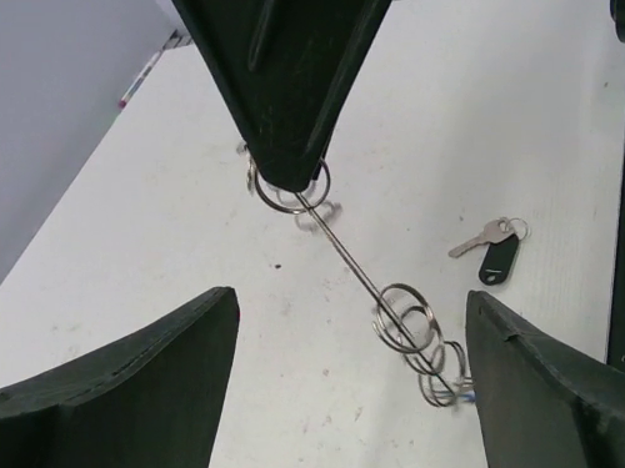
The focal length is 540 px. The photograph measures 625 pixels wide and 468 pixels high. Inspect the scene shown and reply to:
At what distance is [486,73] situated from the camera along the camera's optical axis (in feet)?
1.703

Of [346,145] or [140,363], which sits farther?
[346,145]

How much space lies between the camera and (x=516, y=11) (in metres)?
0.552

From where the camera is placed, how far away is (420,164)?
0.489m

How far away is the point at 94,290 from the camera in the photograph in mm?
619

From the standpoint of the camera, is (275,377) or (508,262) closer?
(508,262)

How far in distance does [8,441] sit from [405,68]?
57.9 cm

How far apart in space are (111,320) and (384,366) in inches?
12.35

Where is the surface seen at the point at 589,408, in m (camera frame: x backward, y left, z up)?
(-0.067, -0.036, -0.023)

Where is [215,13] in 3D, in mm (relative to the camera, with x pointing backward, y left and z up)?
(-128, 22, 51)

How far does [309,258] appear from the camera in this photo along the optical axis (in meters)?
0.487

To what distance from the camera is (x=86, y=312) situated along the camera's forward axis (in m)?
0.601

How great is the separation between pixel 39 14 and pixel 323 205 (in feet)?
1.784

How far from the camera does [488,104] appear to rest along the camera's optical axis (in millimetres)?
493

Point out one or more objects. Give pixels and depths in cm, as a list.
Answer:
- black key (496,262): 38.7 cm

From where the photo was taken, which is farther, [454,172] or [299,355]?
[454,172]

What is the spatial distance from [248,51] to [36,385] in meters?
0.085

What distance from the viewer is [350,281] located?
0.450 metres
